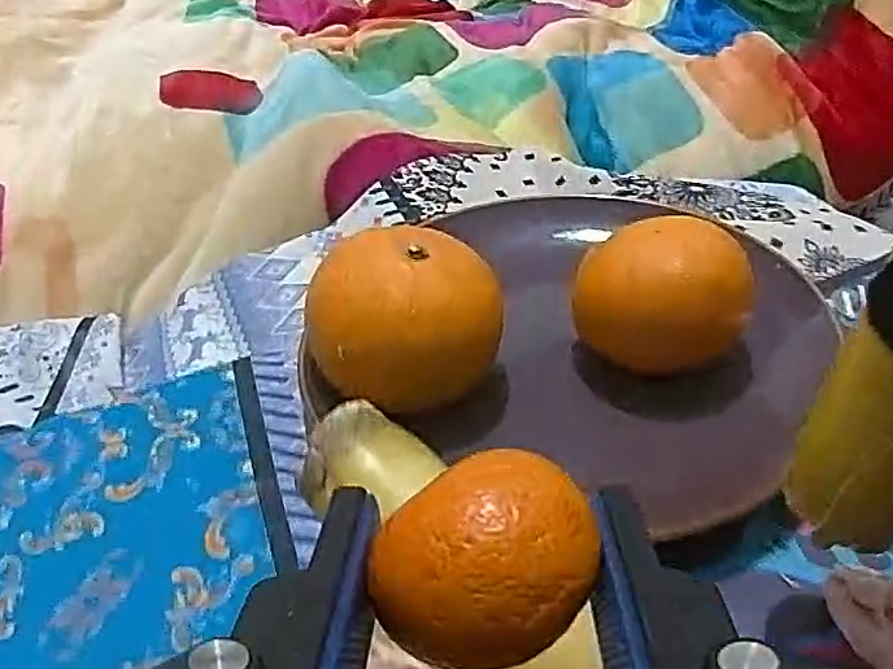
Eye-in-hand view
Prompt: Does the small orange at (661, 300) measure under 1 in across? Reply YES or NO.
Response: NO.

Prompt: Should the brown plate at (704, 446) be moved right or left so that it lands in the horizontal middle of the photo?
Response: Left.

Prompt: Tell me which way the small orange at (661, 300) should move sideways to be centred in the frame.
Response: Left.

Prompt: Which direction on screen, down or up, brings the brown plate at (704, 446) to the small orange at (661, 300)?
Response: Up.

